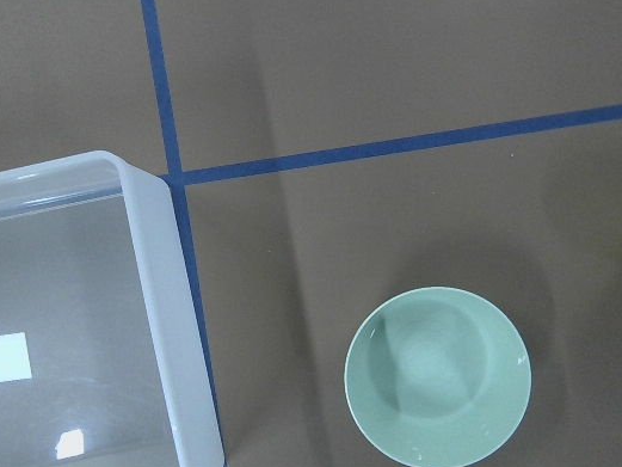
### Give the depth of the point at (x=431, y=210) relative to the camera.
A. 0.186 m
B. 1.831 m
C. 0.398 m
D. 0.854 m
C

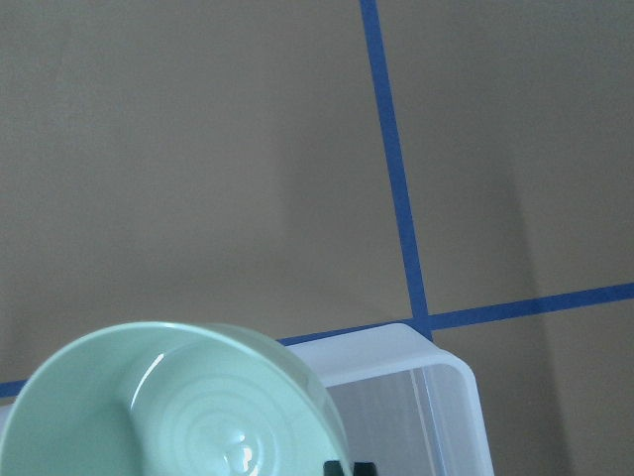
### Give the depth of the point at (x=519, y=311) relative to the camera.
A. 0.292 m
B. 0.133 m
A

